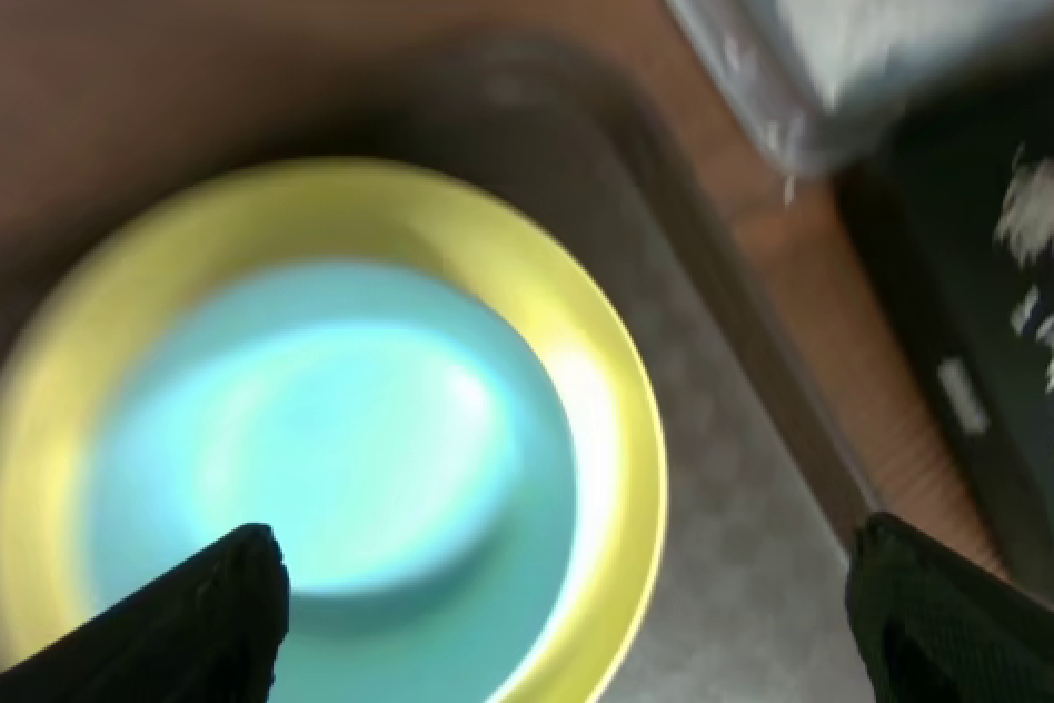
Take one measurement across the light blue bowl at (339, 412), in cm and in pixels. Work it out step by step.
True span ≈ 13.3 cm
Edge pixels: (87, 482), (574, 482)
Apparent span = 574 − 87 = 487 px
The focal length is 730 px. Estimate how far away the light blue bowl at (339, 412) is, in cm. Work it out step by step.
Depth = focal length × true span ÷ apparent span = 730 × 13.3 ÷ 487 = 19.9 cm
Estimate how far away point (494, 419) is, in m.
0.22
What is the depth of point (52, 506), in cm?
19.9
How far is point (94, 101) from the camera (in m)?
0.23
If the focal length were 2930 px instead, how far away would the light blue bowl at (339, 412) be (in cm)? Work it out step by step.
Depth = focal length × true span ÷ apparent span = 2930 × 13.3 ÷ 487 = 80.0 cm
